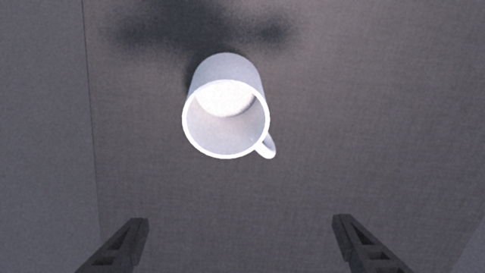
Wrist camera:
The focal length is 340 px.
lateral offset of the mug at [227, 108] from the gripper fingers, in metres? 0.013 to the left
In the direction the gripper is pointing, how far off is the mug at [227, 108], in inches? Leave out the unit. 10.0
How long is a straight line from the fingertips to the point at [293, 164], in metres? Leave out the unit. 0.303
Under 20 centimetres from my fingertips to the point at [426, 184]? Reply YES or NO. NO.
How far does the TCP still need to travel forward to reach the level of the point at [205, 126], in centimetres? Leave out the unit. 21.5
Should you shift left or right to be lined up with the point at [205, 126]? left
